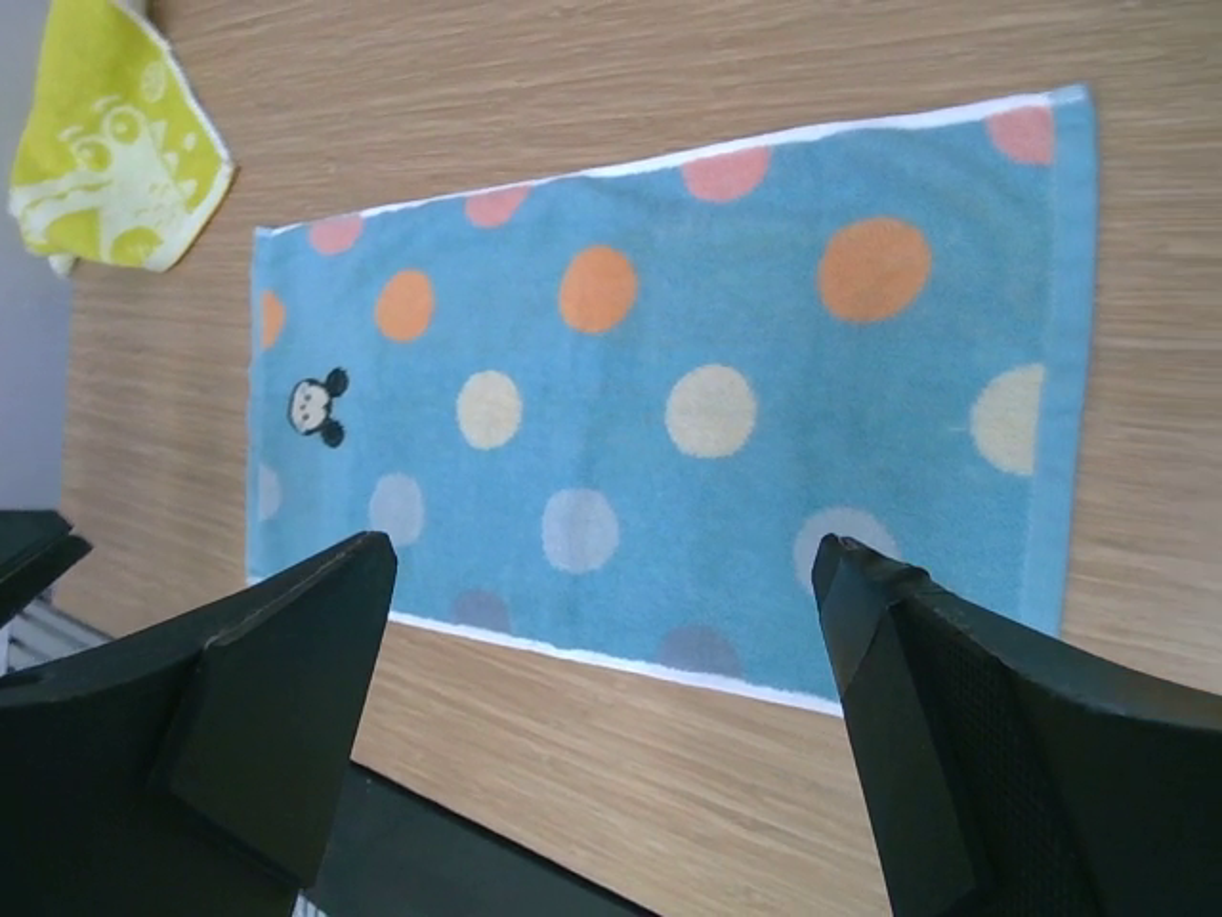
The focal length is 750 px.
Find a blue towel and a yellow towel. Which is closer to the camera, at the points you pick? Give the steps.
Blue towel: pixel (604, 392), depth ≈ 38.2 cm
Yellow towel: pixel (121, 170), depth ≈ 59.5 cm
Compare the depths: 38.2 < 59.5
Answer: blue towel
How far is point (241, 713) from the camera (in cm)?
9.0
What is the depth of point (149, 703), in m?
0.073
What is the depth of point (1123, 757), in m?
0.062
